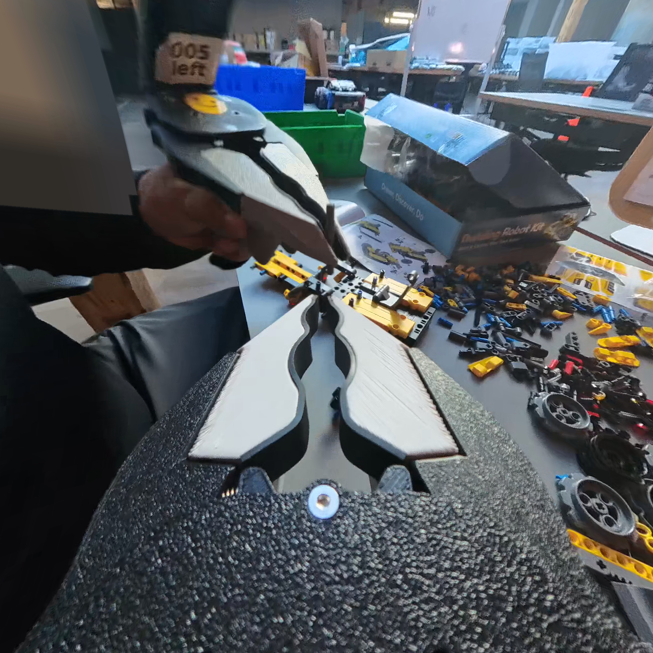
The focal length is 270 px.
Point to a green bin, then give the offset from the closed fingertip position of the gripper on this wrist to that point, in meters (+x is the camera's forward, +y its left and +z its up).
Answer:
(319, 137), offset (0.418, 0.015, 0.379)

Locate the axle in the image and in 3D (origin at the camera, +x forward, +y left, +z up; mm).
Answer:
(331, 222), at (165, -3, 63)

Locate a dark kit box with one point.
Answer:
(478, 184)

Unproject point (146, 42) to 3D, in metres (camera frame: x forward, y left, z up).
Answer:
(0.160, 0.105, 0.166)

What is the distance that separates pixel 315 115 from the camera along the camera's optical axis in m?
0.708

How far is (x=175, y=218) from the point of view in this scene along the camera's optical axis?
21.6 cm

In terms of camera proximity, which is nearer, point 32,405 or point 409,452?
point 409,452

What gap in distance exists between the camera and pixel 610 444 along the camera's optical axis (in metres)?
0.196

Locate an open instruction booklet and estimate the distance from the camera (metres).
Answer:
[386, 239], 0.428 metres

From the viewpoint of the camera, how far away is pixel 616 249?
441 millimetres

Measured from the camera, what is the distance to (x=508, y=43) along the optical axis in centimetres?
433.3

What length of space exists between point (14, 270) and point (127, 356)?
0.659ft

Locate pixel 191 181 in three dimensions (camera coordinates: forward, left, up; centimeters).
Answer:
(16.0, 7.9, 8.5)

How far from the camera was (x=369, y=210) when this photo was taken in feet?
1.717

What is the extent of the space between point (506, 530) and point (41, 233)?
0.391m

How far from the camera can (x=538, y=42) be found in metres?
4.282

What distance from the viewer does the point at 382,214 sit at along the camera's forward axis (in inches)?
20.22

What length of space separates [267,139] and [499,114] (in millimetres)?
2579

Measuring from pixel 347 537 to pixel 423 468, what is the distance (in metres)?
0.024

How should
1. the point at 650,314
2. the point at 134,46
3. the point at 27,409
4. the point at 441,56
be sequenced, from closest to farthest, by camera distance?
the point at 27,409
the point at 650,314
the point at 441,56
the point at 134,46
